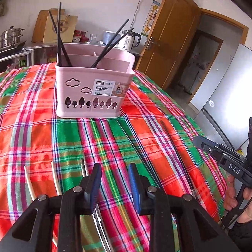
* **straight-line distance the spot at pixel (162, 222) to the spot at pixel (142, 123) (mm):** 247
* **straight-line distance the spot at pixel (124, 60) to the spot at pixel (198, 180) (mm):** 327
* **straight-line distance the spot at pixel (106, 227) to the spot at pixel (139, 55) (mm):** 1451
* **the spot at pixel (183, 88) camera depth (mm):** 3362
* **depth order the spot at pixel (162, 222) vs the spot at pixel (142, 123) - farther:** spot at pixel (142, 123)
